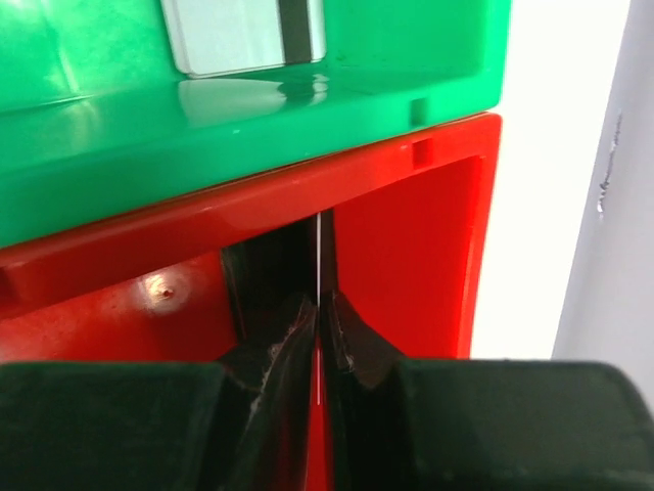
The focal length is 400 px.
Depth reading at the spot at pixel [154, 159] in centimetres? No need to be exact.
Answer:
7 cm.
Determine whether the spot at pixel [112, 102] is positioned at a distance of less than 5 cm from the camera. Reply YES or NO.
Answer:
NO.
distance from camera to the spot at pixel [430, 318] in centimetres? No need to be exact.
Answer:
15 cm.
Which is nearer to the camera, would you say: the spot at pixel [405, 351] or the spot at pixel [255, 207]?
Answer:
The spot at pixel [255, 207].
I'd like the distance from the camera to the spot at pixel [32, 288]. Answer in centimetres. No need to be exact.
Answer:
6 cm.
How far is the spot at pixel [32, 288] located from the spot at pixel [290, 179] in centimetres? No need to be exact.
Answer:
5 cm.
How far is the spot at pixel [290, 179] from me, looking through this camera in centimetres? No need to be exact.
Answer:
8 cm.
Please estimate how far the spot at pixel [255, 207] lies from the spot at pixel [154, 159]. Answer in centimetres. No need to be exact.
Answer:
2 cm.
